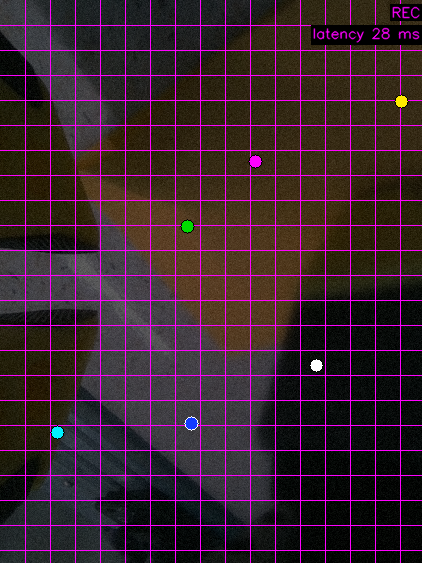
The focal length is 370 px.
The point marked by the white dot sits 3 inches from the camera.
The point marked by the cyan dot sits 3 inches from the camera.
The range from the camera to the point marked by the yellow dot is 3 inches.
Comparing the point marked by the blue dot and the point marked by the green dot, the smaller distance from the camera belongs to the point marked by the green dot.
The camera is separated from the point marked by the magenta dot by 4 inches.
